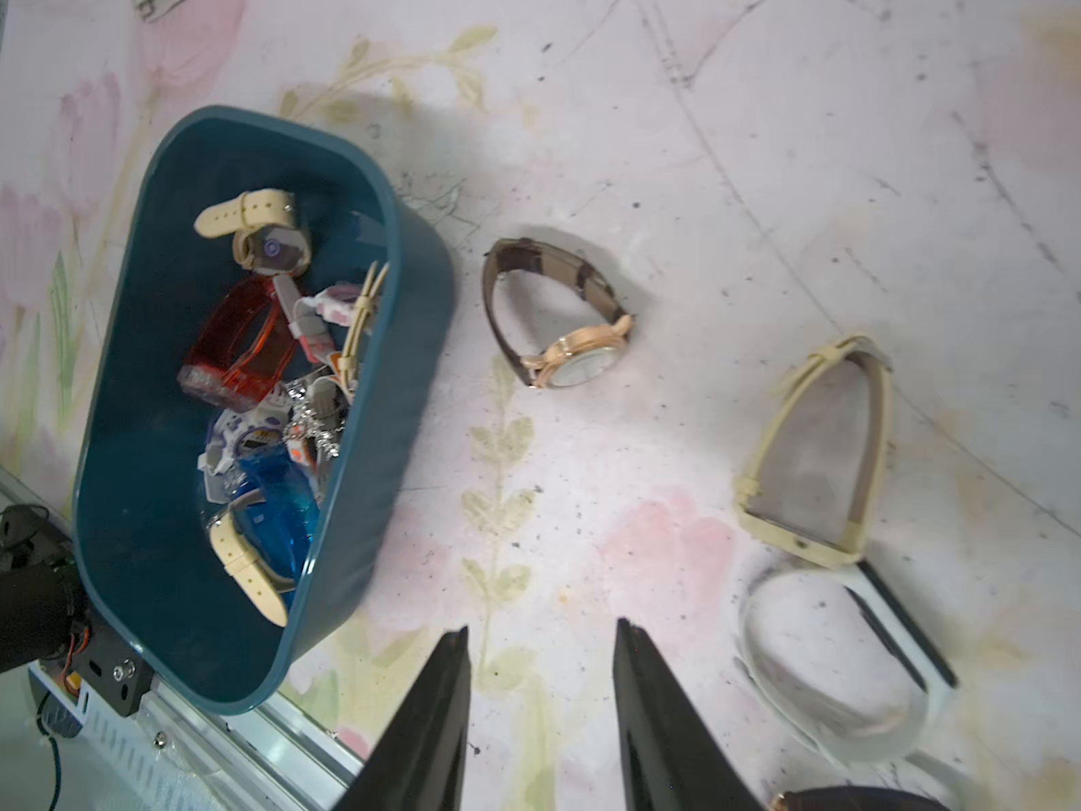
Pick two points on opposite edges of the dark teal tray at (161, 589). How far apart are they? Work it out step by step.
Physical span ≈ 24.3 cm
Edges: (172, 685), (329, 134)
Apparent span = √((329 − 172)² + (685 − 134)²) = 573 px
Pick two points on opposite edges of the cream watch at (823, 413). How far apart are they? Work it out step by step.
Physical span ≈ 7.4 cm
Edges: (791, 552), (841, 338)
Apparent span = √((841 − 791)² + (552 − 338)²) = 220 px
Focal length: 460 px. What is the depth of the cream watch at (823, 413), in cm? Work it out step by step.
Distance = focal length × physical span ÷ apparent span = 460 × 7.4 ÷ 220 = 15.5 cm
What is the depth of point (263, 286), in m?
0.27
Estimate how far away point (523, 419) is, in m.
0.22
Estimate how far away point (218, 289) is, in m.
0.27
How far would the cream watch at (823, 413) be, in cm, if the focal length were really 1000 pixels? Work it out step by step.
Distance = focal length × physical span ÷ apparent span = 1000 × 7.4 ÷ 220 = 33.6 cm
